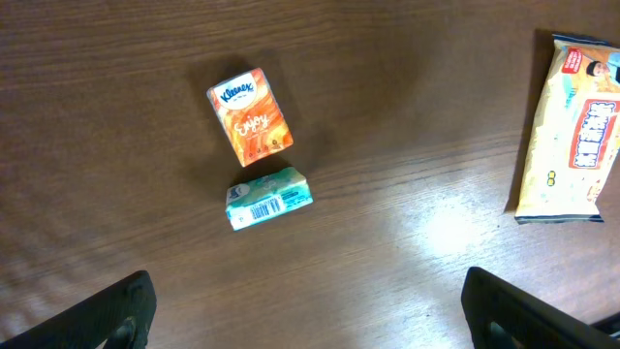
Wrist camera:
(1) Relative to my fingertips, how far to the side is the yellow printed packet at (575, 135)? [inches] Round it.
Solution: 13 in right
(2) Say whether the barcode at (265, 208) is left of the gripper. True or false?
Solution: True
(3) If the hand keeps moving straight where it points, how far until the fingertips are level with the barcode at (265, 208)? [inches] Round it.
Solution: About 6 in
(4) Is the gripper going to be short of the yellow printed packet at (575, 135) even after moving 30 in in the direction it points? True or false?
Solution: False
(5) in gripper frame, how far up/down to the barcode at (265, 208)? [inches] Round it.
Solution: 3 in down
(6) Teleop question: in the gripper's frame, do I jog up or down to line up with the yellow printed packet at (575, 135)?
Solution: Down
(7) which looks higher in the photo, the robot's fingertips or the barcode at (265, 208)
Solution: The barcode at (265, 208)
